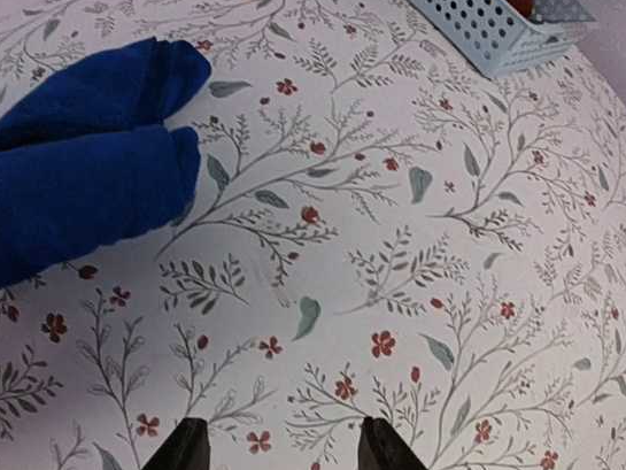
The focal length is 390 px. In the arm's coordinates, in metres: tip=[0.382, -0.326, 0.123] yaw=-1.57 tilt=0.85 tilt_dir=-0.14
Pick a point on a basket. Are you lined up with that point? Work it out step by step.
Basket: at (500, 41)
Going straight down, the gripper lands at: (252, 412)
Gap right in the image ~ 0.212 m
Gap up in the image ~ 0.294 m
Image right, in the arm's axes = (cos(yaw), sin(yaw)) = (cos(-1.57), sin(-1.57)) = (0.001, -1.000)
Image up, in the arm's axes = (-sin(yaw), cos(yaw)) = (1.000, 0.001)
Move = gap right * image right + gap up * image up = 0.212 * (0.001, -1.000) + 0.294 * (1.000, 0.001) = (0.294, -0.212) m
Target = tip + move = (0.382, -0.326) + (0.294, -0.212) = (0.676, -0.538) m
Length of the move = sqrt(0.294**2 + (-0.212)**2) = 0.362 m
Lined up (within 0.02 m)? 0.362 >= 0.02, so no
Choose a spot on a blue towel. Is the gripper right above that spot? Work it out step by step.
Blue towel: at (32, 208)
Going straight down, the gripper lands at: (252, 412)
Gap right in the image ~ -0.118 m
Gap up in the image ~ 0.090 m
Image right, in the arm's axes = (cos(yaw), sin(yaw)) = (cos(-1.57), sin(-1.57)) = (0.001, -1.000)
Image up, in the arm's axes = (-sin(yaw), cos(yaw)) = (1.000, 0.001)
Move = gap right * image right + gap up * image up = -0.118 * (0.001, -1.000) + 0.090 * (1.000, 0.001) = (0.090, 0.118) m
Target = tip + move = (0.382, -0.326) + (0.090, 0.118) = (0.472, -0.208) m
Length of the move = sqrt(0.090**2 + 0.118**2) = 0.148 m
Lined up (within 0.02 m)? 0.148 >= 0.02, so no
